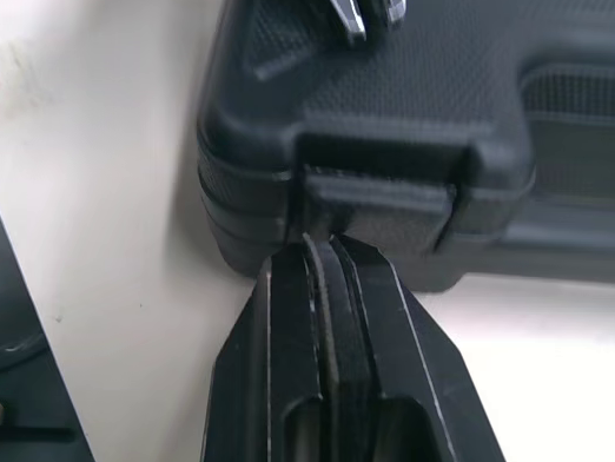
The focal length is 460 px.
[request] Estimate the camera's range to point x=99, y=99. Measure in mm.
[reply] It's about 167 millimetres away.
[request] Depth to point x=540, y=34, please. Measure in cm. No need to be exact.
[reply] Close to 11 centimetres.
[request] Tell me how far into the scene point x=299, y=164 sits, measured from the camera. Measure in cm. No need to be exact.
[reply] It's roughly 9 centimetres from the lens.
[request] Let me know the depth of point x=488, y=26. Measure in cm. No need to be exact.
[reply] I'd estimate 10 centimetres.
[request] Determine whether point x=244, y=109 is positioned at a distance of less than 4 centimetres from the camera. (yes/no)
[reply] No.
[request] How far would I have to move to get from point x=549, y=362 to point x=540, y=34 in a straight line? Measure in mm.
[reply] Around 78 millimetres.
